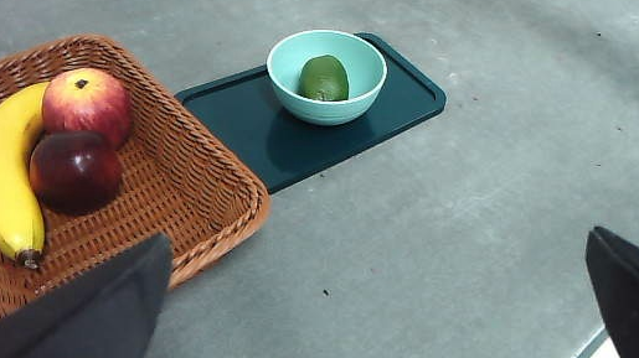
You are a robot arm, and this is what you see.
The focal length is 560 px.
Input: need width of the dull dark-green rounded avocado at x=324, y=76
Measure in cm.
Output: approximately 4.8 centimetres
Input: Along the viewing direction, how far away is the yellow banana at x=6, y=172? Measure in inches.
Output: approximately 16.9 inches
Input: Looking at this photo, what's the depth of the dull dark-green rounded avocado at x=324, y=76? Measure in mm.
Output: approximately 570 millimetres
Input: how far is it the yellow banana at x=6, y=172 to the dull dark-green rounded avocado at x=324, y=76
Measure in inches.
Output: approximately 11.0 inches
